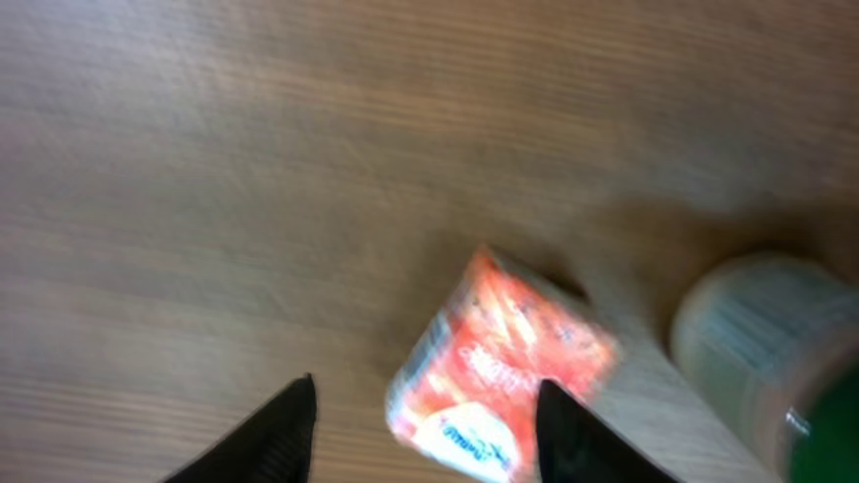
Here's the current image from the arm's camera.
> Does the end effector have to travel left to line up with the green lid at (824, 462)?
no
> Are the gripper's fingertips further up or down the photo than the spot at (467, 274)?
down
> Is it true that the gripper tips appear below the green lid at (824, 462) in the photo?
no
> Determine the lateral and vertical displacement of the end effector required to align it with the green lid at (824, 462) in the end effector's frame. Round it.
10 centimetres right, 3 centimetres down
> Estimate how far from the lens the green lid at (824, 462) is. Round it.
around 11 centimetres
